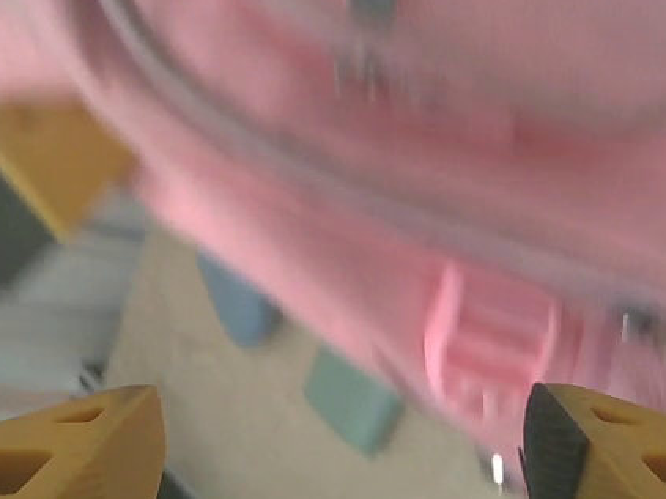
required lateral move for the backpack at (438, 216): Right
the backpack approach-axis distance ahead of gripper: 6.7 cm
